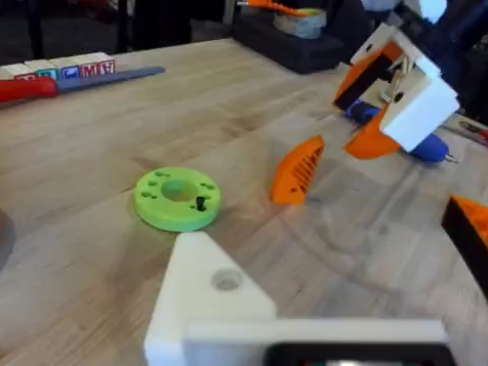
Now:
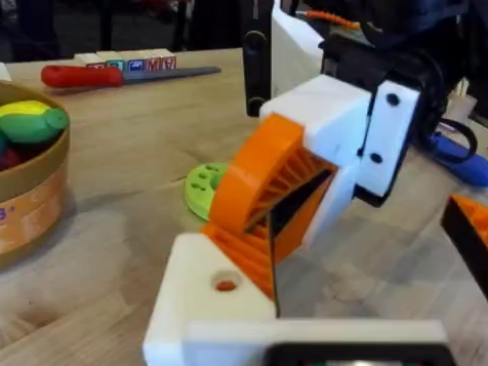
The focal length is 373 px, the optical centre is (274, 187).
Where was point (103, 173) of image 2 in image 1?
[43, 192]
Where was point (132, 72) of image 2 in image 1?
[67, 80]
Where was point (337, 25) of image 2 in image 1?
[281, 13]
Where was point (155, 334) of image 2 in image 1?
on the gripper
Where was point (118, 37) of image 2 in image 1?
[56, 42]
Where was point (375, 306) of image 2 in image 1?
[341, 293]
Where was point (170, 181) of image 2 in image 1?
[119, 193]
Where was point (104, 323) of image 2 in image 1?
[56, 354]
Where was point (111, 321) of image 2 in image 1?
[64, 351]
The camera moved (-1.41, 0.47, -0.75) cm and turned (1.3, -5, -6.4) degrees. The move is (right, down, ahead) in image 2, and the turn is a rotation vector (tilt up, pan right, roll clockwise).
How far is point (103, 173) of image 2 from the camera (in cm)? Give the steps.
Same point in image 1: (43, 192)
Lens distortion: small
With the camera's turn undone = (43, 192) rotated by (-1.3, 5, 6.4) degrees = (86, 177)
Disparity in x = 86 - 103 = -17 px
Pixels from centre = 86 - 274 = -188 px
Depth = (focal length * move right - pixels from centre * move ahead) / disparity = (373 * (-1.41) - (-188) * (-0.75)) / (-17) = (-525.93 - 141) / (-17) = -666.93 / (-17) = 39.2 cm
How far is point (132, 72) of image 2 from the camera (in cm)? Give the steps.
Same point in image 1: (67, 80)
Lens distortion: small
With the camera's turn undone = (67, 80) rotated by (-1.3, 5, 6.4) degrees = (121, 74)
Disparity in x = 121 - 132 = -11 px
Pixels from centre = 121 - 274 = -153 px
Depth = (focal length * move right - pixels from centre * move ahead) / disparity = (373 * (-1.41) - (-153) * (-0.75)) / (-11) = (-525.93 - 114.75) / (-11) = -640.68 / (-11) = 58.2 cm
